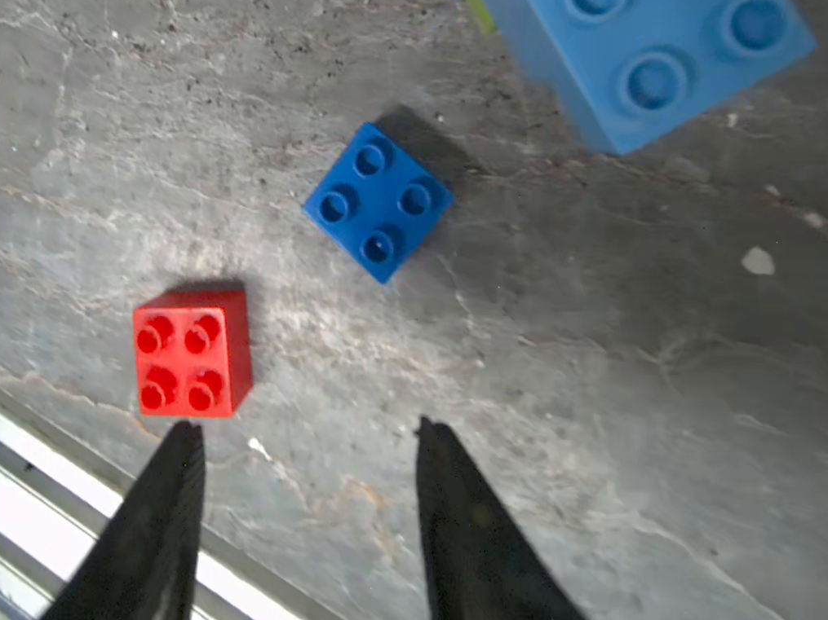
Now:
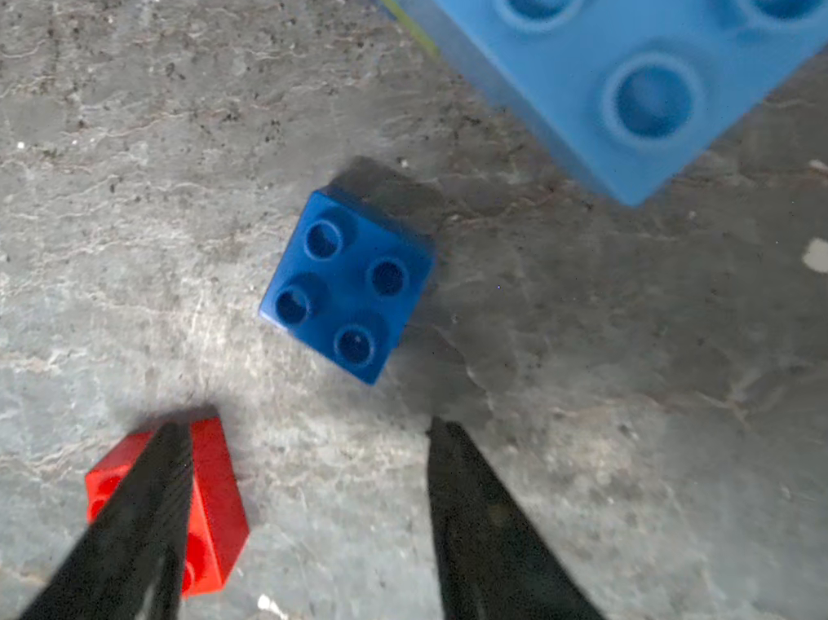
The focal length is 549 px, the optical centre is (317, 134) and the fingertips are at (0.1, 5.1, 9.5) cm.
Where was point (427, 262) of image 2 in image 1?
[446, 199]
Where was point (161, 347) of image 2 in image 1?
[206, 226]
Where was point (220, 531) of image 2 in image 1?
[232, 380]
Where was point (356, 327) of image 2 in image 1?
[381, 234]
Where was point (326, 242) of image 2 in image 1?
[369, 164]
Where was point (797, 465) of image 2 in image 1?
[699, 416]
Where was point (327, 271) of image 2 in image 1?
[366, 186]
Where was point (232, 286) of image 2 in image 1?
[276, 189]
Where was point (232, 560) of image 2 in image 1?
[236, 404]
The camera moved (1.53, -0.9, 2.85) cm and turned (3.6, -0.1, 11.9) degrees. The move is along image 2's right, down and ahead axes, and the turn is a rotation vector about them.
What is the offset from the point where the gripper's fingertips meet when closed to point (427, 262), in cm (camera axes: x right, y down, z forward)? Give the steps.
Match in image 1: (446, 199)
Lens distortion: small
Corrected for the turn = (446, 199) rotated by (-3.6, 0.1, -11.9) degrees = (462, 206)
Shift in y = 206 - 262 = -56 px
Pixels from centre = 206 - 134 = 72 px
Depth = (focal length * move down - pixels from centre * move ahead) / shift = (549 * (-0.9) - 72 * 2.85) / (-56) = (-494.1 - 205.2) / (-56) = -699.3 / (-56) = 12.5 cm
Right of the camera ≈ 2.5 cm
Down from the camera ≈ 2.7 cm
Offset = (right, down, depth) - fingertips = (2.5, 2.7, 12.5) - (0.1, 5.1, 9.5) = (2.4, -2.4, 3.0) cm
Between the fingers? no
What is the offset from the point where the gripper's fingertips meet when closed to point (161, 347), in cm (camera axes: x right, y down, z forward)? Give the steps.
Match in image 1: (206, 226)
Lens distortion: small
Corrected for the turn = (206, 226) rotated by (-3.6, 0.1, -11.9) degrees = (231, 283)
Shift in x = 231 - 161 = 70 px
Pixels from centre = 231 - 317 = -86 px
Depth = (focal length * move right - pixels from centre * move ahead) / shift = (549 * 1.53 - (-86) * 2.85) / 70 = (839.97 - (-245.1)) / 70 = 1085.07 / 70 = 15.5 cm
Right of the camera ≈ -4.4 cm
Down from the camera ≈ 5.6 cm
Offset = (right, down, depth) - fingertips = (-4.4, 5.6, 15.5) - (0.1, 5.1, 9.5) = (-4.5, 0.5, 6.0) cm
Between the fingers? no
